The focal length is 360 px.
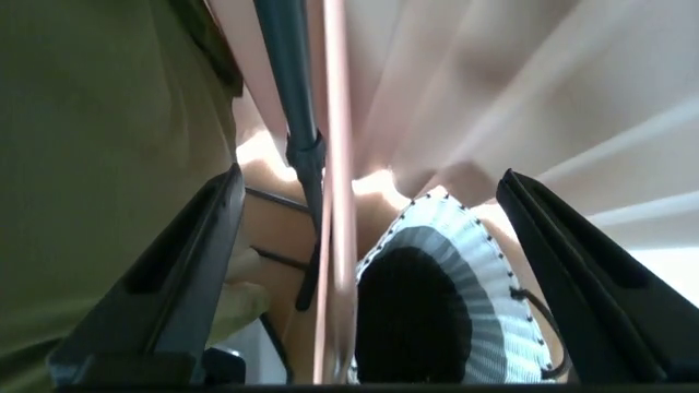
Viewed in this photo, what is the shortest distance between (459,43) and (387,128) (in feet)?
0.99

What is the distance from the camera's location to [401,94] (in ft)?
1.82

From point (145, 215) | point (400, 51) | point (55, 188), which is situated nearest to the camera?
point (55, 188)

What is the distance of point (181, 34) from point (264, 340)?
79.9 centimetres

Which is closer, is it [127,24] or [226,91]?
[127,24]

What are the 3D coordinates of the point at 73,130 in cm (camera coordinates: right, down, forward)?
(-17.2, -4.2, 22.2)

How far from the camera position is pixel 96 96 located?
242 mm

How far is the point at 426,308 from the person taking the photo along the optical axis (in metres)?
0.97

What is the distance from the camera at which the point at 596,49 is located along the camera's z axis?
0.36 meters

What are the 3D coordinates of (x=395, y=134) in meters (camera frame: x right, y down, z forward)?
(0.099, -0.125, 0.727)

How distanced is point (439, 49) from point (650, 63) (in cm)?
21.4

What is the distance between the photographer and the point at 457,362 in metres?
0.92

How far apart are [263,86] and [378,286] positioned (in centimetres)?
61.1

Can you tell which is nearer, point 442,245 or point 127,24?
point 127,24

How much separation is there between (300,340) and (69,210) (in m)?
0.90

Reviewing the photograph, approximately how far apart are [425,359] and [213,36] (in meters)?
0.89

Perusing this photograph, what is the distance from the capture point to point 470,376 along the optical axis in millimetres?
852

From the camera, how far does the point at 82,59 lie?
229 mm

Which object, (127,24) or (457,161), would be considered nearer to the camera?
(127,24)

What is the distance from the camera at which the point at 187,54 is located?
41.6 centimetres

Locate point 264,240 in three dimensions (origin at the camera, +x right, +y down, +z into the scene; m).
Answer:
(-0.244, 0.131, 1.054)

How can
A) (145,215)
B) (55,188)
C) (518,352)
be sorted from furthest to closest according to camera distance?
(518,352)
(145,215)
(55,188)

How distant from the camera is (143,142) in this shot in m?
0.30
